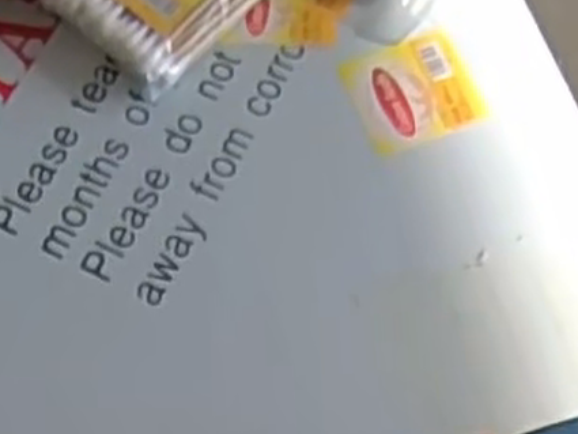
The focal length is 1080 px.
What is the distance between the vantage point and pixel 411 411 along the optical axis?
13.74 inches

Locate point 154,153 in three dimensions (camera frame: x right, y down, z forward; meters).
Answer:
(-0.047, -0.022, 0.380)

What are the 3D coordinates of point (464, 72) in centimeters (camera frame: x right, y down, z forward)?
(6.3, -5.2, 39.6)

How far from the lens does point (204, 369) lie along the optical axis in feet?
1.15

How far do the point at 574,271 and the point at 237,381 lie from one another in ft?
0.39

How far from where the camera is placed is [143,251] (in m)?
0.36

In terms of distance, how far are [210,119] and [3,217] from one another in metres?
0.08

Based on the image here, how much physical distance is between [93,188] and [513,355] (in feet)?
0.50

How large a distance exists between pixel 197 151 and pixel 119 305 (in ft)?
0.20

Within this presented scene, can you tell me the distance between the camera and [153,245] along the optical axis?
36.6 cm

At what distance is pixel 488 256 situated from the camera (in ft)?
1.21

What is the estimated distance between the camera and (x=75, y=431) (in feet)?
1.11

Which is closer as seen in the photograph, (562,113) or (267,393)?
(267,393)

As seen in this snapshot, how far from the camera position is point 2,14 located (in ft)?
1.30

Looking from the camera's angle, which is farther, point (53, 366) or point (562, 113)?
point (562, 113)

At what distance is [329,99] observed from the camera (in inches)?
15.41

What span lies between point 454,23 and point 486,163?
0.185 feet

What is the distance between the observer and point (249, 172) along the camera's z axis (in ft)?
1.25

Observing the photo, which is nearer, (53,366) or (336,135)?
(53,366)

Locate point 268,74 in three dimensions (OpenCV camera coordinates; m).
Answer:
(-0.007, -0.052, 0.394)

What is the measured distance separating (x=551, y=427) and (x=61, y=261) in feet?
0.55
